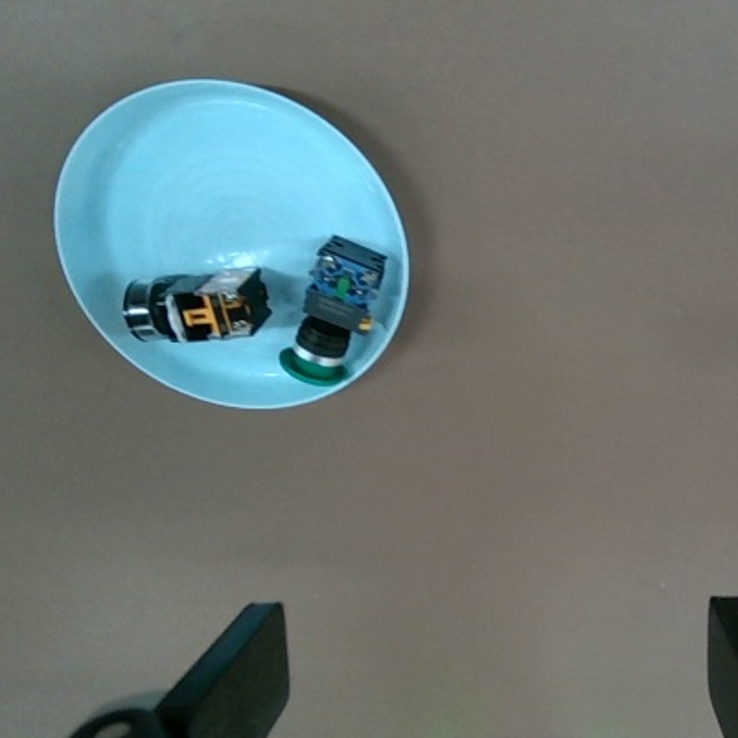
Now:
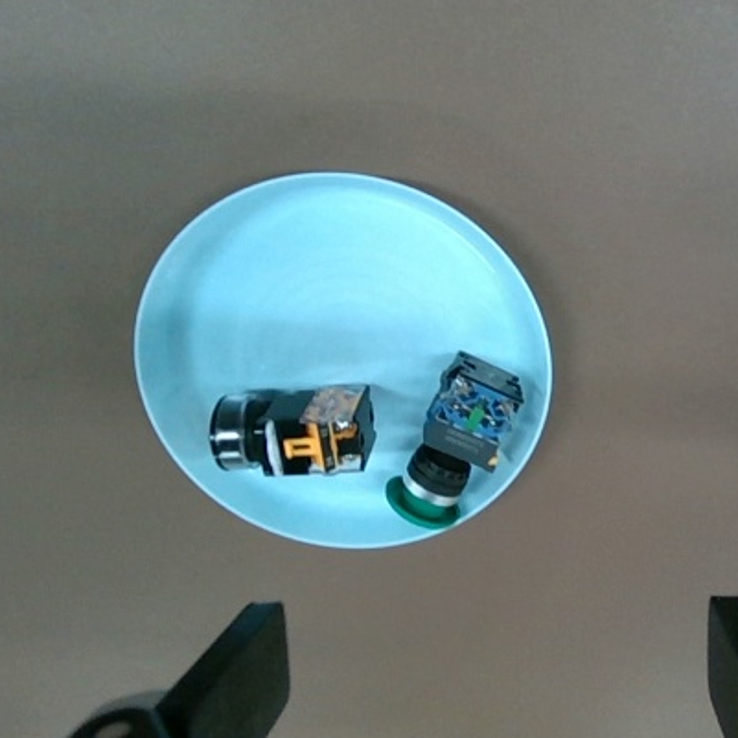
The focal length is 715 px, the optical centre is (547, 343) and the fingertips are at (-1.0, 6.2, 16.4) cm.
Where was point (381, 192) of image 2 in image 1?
[247, 96]
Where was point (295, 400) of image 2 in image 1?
[195, 280]
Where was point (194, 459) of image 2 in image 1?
[118, 334]
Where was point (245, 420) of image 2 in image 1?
[150, 296]
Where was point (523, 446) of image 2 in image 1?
[393, 313]
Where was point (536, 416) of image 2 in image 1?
[401, 287]
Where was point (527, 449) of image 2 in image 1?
[396, 316]
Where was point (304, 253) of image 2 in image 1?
[192, 153]
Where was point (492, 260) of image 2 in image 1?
[347, 154]
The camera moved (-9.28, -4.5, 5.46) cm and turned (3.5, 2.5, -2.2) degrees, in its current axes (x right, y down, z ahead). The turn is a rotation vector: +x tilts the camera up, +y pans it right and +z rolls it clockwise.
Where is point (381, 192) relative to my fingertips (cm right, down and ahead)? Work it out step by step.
Same point in image 1: (247, 96)
Lens distortion: small
Corrected for the turn = (247, 96) rotated by (-3.5, -2.5, 2.2) degrees = (225, 128)
Parallax in x = 225 − 381 = -156 px
Pixels from centre = 225 − 547 = -322 px
Depth = (focal length × move right − pixels from centre × move ahead) / parallax = (715 × (-9.28) − (-322) × 5.46) / (-156) = (-6635.2 − (-1758.12)) / (-156) = -4877.08 / (-156) = 31.3 cm
Right of the camera = (x − centre x) × depth / focal length = (381 − 547) × 31.3 / 715 = -7.3 cm
Down from the camera = (y − centre y) × depth / focal length = (192 − 343) × 31.3 / 715 = -6.6 cm
Offset = (right, down, depth) − fingertips = (-7.3, -6.6, 31.3) − (-1.0, 6.2, 16.4) = (-6.3, -12.8, 14.9) cm
Between the fingers? no
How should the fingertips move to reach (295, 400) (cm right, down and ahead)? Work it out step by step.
Same point in image 1: (195, 280)
Lens distortion: small
Corrected for the turn = (195, 280) rotated by (-3.5, -2.5, 2.2) degrees = (159, 309)
Parallax in x = 159 − 295 = -136 px
Pixels from centre = 159 − 547 = -388 px
Depth = (focal length × move right − pixels from centre × move ahead) / parallax = (715 × (-9.28) − (-388) × 5.46) / (-136) = (-6635.2 − (-2118.48)) / (-136) = -4516.72 / (-136) = 33.2 cm
Right of the camera = (x − centre x) × depth / focal length = (295 − 547) × 33.2 / 715 = -11.7 cm
Down from the camera = (y − centre y) × depth / focal length = (400 − 343) × 33.2 / 715 = 2.6 cm
Offset = (right, down, depth) − fingertips = (-11.7, 2.6, 33.2) − (-1.0, 6.2, 16.4) = (-10.7, -3.6, 16.8) cm
Between the fingers? no
